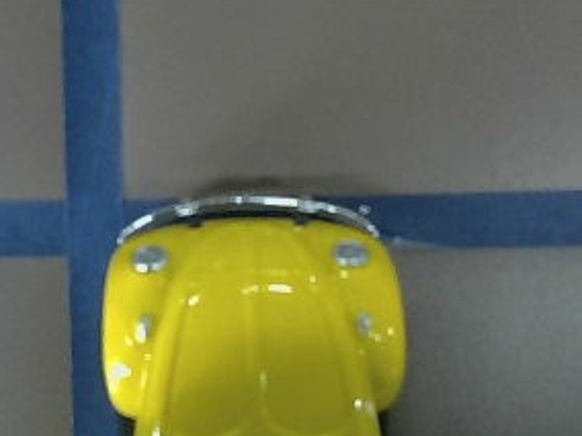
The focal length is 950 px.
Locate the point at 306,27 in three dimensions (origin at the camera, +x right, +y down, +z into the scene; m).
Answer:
(0.003, -0.033, 0.166)

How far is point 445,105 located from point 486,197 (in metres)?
0.02

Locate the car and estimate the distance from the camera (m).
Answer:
(255, 389), 0.140 m

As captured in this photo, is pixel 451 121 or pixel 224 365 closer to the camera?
pixel 224 365

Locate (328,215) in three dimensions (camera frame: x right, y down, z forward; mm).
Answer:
(6, 0, 164)

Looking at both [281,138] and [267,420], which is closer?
[267,420]

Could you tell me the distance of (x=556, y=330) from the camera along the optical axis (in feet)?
0.58

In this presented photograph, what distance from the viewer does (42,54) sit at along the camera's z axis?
162 mm

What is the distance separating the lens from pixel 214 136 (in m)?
0.17

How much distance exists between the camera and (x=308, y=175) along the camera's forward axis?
16.9cm

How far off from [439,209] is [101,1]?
0.229ft

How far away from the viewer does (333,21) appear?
6.53 inches

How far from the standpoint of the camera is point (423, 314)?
174 mm

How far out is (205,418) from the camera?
13.8cm

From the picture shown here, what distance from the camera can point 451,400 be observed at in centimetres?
17.7

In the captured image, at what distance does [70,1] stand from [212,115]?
32mm

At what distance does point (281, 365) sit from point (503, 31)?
0.235 ft
